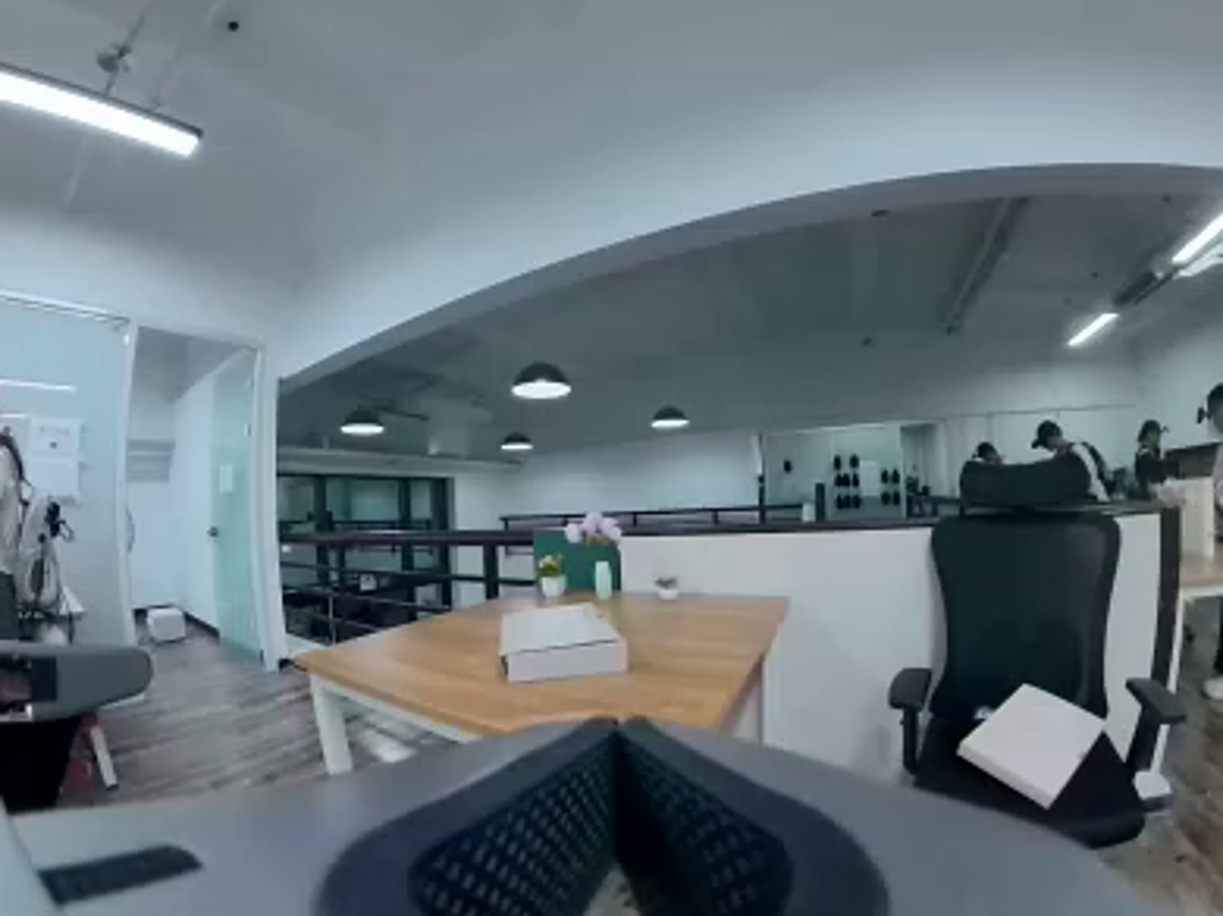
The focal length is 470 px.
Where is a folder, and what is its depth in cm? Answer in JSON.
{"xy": [559, 644], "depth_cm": 90.1}
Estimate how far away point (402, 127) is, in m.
2.460
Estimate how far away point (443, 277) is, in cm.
227.1
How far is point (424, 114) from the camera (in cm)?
236.6
